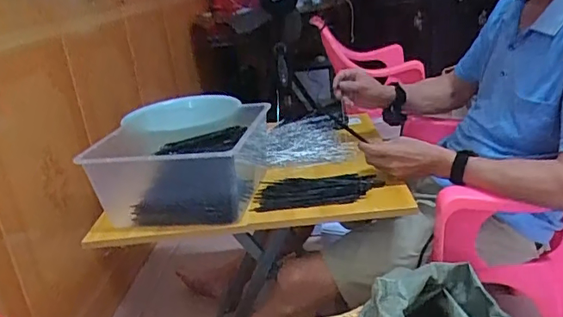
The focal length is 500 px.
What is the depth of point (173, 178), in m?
0.860
